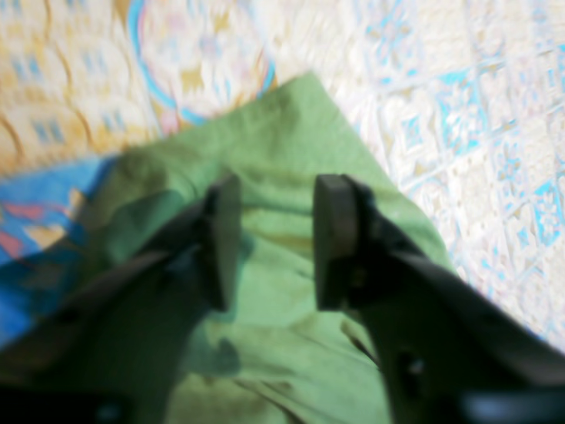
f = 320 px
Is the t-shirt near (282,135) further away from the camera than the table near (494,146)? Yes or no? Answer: No.
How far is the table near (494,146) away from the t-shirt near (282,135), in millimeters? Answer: It comes to 299 millimeters.
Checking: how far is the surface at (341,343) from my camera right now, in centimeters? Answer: That's 21.5 centimeters.
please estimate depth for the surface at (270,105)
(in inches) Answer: I'd estimate 8.1 inches.
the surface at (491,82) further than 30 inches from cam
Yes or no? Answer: No.
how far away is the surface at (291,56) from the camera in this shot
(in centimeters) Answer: Depth: 22.5 centimeters.
